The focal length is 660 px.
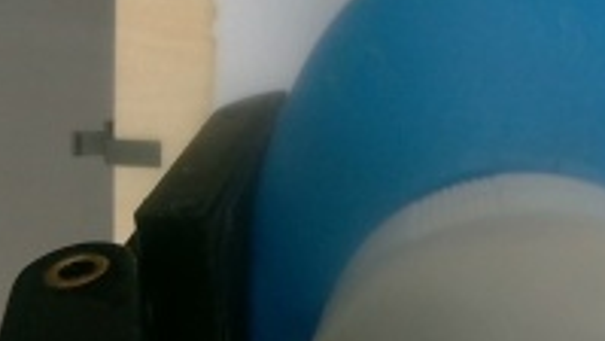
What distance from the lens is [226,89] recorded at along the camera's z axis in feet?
1.650

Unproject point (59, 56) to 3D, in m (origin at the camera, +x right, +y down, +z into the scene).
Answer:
(-0.430, -0.208, 1.244)

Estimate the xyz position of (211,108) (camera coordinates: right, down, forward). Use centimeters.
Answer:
(-6.7, -4.8, 51.1)

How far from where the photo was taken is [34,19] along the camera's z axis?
4.062 feet

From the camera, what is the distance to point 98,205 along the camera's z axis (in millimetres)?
1292

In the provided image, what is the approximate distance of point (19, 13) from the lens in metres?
1.241

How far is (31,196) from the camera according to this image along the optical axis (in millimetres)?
1313

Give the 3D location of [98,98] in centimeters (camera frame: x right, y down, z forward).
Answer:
(-36.0, -13.2, 124.8)

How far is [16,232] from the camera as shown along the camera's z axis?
1.334m

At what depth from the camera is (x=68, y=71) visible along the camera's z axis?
1248mm

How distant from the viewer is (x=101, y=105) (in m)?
1.249

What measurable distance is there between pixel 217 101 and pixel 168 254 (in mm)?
434

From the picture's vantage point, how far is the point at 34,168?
130.0cm
